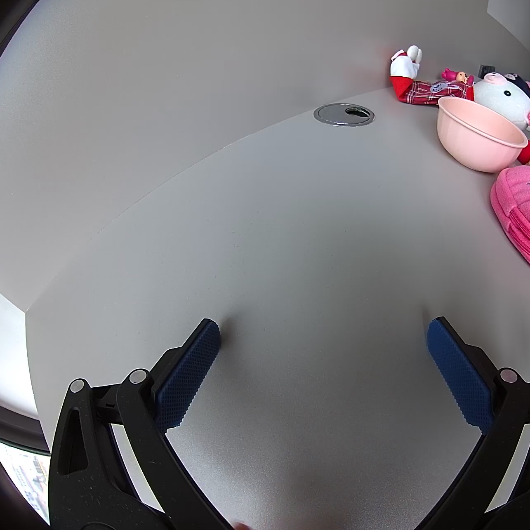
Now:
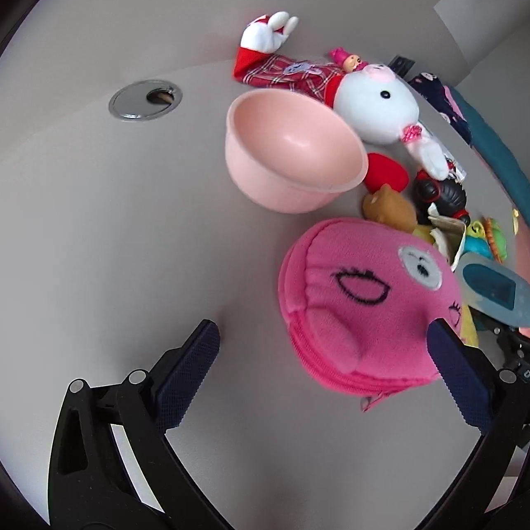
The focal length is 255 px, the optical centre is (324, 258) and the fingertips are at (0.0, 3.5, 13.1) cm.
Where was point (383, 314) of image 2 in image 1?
out of view
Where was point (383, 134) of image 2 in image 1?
[516, 122]
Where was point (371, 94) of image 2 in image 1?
[499, 94]
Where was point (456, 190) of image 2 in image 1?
out of view
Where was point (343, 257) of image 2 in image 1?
out of view
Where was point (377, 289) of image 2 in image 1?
out of view
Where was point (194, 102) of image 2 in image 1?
[385, 117]
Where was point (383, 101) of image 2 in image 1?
[508, 98]
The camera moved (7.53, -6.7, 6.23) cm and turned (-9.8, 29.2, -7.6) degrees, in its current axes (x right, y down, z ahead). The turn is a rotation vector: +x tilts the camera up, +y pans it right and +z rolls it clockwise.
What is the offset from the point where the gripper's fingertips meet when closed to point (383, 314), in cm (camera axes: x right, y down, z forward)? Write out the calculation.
In image 1: out of view, so can't triangulate
Depth by eye ≈ 11.4 cm
Right of the camera = (x - centre x) * depth / focal length = (383 - 324) * 11.4 / 255 = 2.6 cm
Down from the camera = (y - centre y) * depth / focal length = (314 - 258) * 11.4 / 255 = 2.5 cm
Offset = (right, down, depth) - fingertips = (2.6, 2.5, 11.4) - (0.0, 3.5, 13.1) = (2.6, -1.0, -1.7) cm
Between the fingers? maybe
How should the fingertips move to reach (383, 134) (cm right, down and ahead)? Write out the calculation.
In image 1: (516, 122)
Lens distortion: too large to triangulate
Depth by eye ≈ 20.4 cm
Right of the camera ≈ 5.3 cm
Down from the camera ≈ -11.1 cm
Offset = (right, down, depth) - fingertips = (5.3, -11.1, 20.4) - (0.0, 3.5, 13.1) = (5.3, -14.6, 7.3) cm
Between the fingers? no
